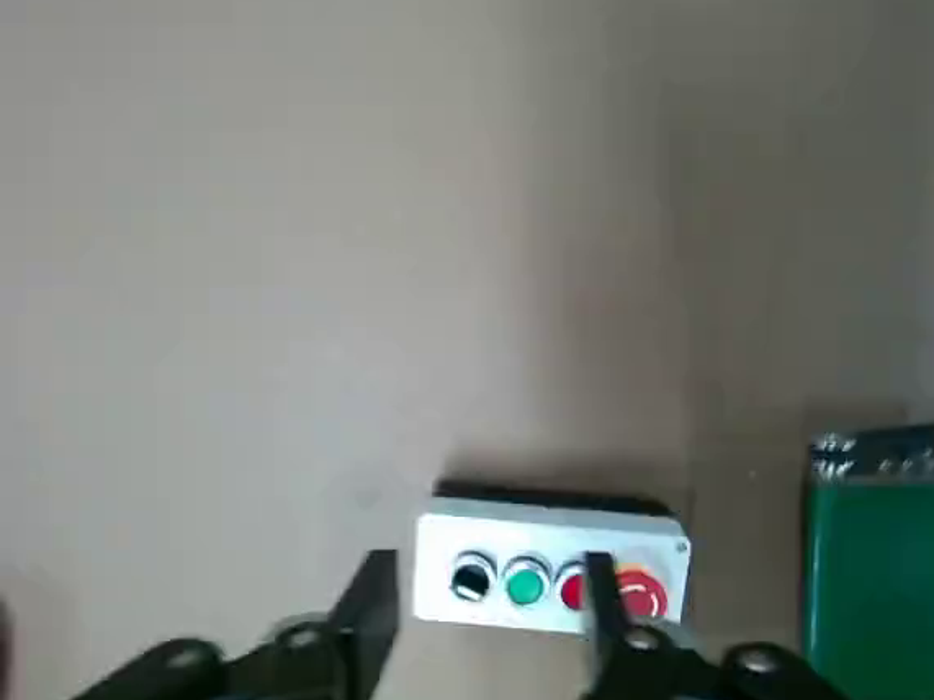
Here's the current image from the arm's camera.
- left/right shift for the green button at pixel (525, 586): Right: 0.4 centimeters
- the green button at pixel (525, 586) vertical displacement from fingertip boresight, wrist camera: Down: 10.7 centimeters
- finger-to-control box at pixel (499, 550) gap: 24.5 centimeters
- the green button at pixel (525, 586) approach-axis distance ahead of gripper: 22.0 centimeters
